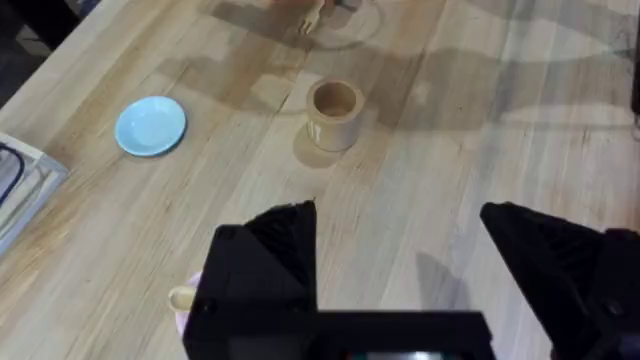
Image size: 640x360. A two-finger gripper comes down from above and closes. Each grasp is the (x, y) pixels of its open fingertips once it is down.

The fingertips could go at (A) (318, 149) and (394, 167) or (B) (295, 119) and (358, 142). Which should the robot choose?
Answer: B

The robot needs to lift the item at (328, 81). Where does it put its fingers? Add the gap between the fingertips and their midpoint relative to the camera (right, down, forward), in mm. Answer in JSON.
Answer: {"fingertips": [[297, 115], [371, 118]], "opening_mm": 80, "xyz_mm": [18, -72, 392]}

